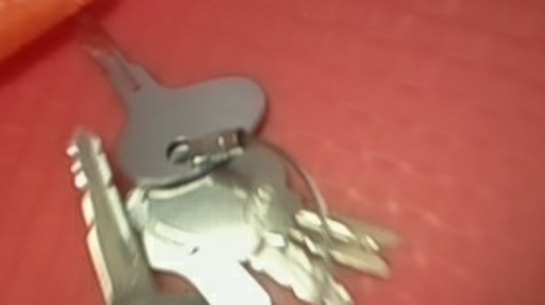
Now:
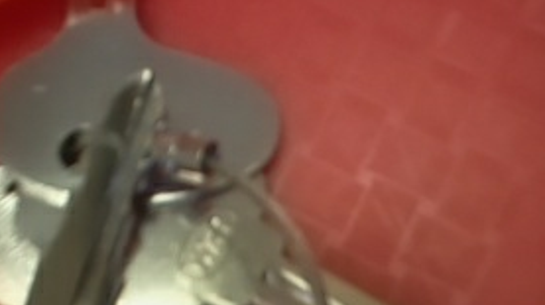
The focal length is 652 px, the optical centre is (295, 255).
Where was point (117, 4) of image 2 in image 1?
[75, 42]
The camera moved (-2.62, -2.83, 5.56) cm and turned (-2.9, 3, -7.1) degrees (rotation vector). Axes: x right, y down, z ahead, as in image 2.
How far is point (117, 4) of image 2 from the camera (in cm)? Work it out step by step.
Match in image 1: (75, 42)
Lens distortion: small
Corrected for the turn = (75, 42) rotated by (2.9, -3, 7.1) degrees = (63, -28)
Shift in x = 63 - 117 = -54 px
Pixels from centre = 63 - 295 = -232 px
Depth = (focal length * move right - pixels from centre * move ahead) / shift = (652 * (-2.62) - (-232) * 5.56) / (-54) = (-1708.24 - (-1289.92)) / (-54) = -418.32 / (-54) = 7.7 cm
